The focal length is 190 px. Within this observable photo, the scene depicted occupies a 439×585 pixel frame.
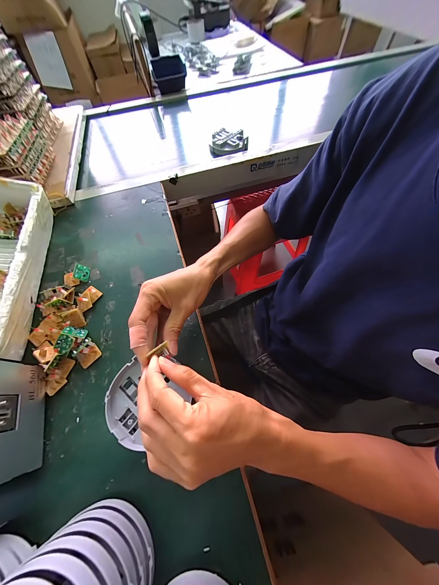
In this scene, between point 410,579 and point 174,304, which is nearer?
point 174,304

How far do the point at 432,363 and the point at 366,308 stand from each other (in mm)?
74

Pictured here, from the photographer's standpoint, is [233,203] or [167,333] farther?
[233,203]

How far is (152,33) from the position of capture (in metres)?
0.84

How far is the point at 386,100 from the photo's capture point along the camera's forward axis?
0.591ft

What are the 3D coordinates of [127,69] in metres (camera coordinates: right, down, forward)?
(-0.724, -1.746, 1.511)

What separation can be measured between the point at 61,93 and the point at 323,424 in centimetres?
264.0

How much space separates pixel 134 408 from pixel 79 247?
0.32 m

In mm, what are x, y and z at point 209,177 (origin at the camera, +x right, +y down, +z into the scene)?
(-26, -296, 495)

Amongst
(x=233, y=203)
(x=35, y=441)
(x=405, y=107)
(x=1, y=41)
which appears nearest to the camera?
(x=405, y=107)

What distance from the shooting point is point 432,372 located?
19.6cm

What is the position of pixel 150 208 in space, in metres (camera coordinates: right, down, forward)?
(-0.154, -0.188, 0.429)

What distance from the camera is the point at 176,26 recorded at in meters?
0.96

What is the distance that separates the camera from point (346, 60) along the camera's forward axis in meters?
0.80

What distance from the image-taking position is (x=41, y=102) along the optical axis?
0.51 m

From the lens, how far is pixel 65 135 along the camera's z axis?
54.0 cm

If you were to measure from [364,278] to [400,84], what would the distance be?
0.580ft

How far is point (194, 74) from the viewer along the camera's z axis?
0.77 m

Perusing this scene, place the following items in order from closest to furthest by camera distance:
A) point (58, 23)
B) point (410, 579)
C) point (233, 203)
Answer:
point (410, 579), point (233, 203), point (58, 23)

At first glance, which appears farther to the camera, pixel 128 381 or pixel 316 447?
pixel 128 381

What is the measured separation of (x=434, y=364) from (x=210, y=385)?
0.726 feet

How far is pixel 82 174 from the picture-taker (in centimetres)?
51.4

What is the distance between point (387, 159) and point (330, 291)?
15.0cm
